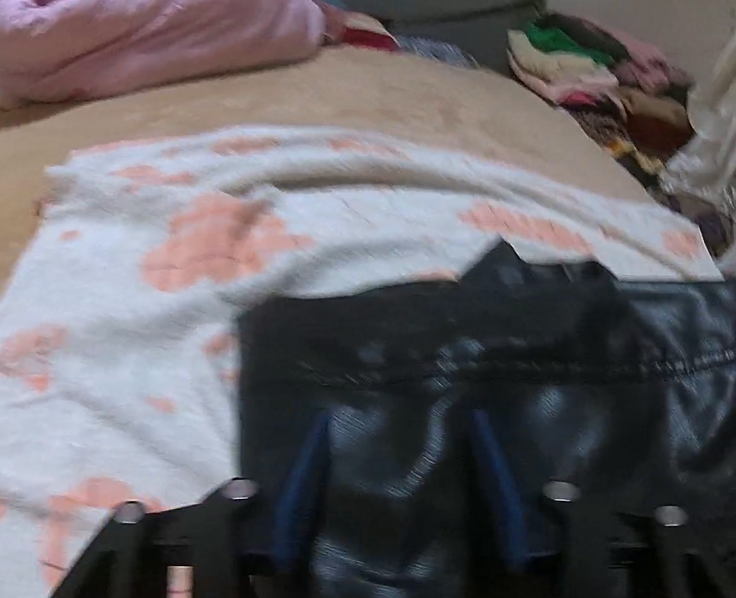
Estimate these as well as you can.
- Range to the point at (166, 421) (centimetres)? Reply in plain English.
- Approximately 17.2 cm.
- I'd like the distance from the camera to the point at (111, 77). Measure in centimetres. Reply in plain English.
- Around 53.2 cm.
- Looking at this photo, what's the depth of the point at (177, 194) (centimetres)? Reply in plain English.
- I'd say 28.1 cm.
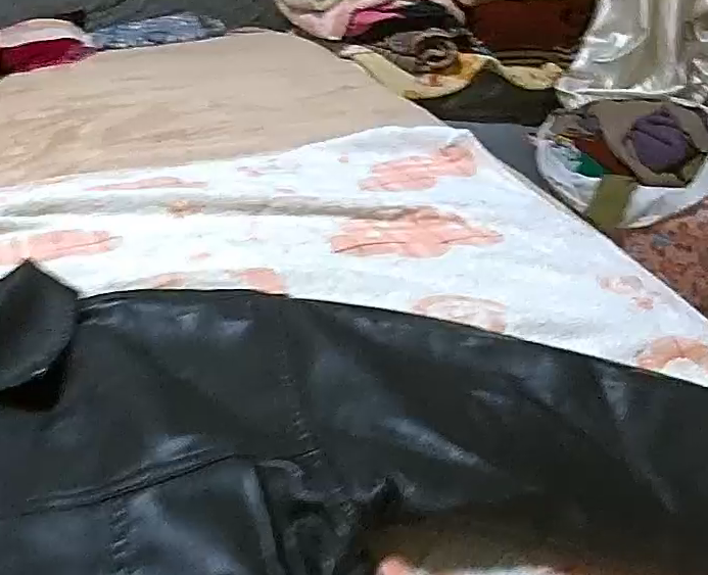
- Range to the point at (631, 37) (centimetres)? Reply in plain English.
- Approximately 153.9 cm.
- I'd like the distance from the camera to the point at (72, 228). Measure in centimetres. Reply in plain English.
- Around 53.1 cm.
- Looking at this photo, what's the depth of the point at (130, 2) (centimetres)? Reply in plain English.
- I'd say 173.6 cm.
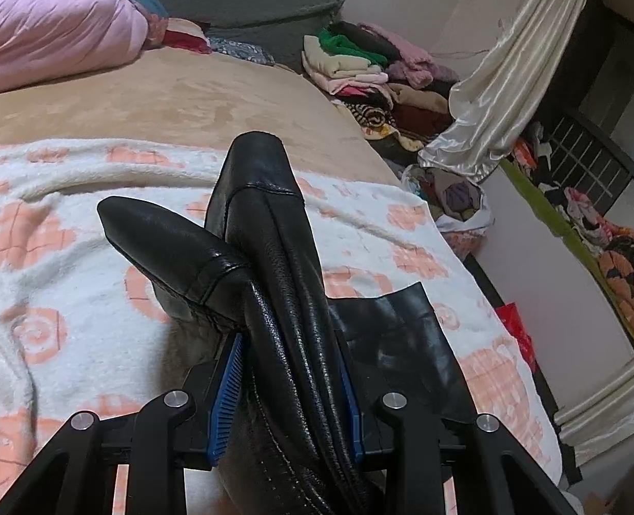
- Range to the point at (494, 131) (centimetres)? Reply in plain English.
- Approximately 151.4 cm.
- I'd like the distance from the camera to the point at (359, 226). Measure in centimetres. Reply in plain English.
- Around 58.4 cm.
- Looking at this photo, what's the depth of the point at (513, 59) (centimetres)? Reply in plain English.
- I'd say 133.3 cm.
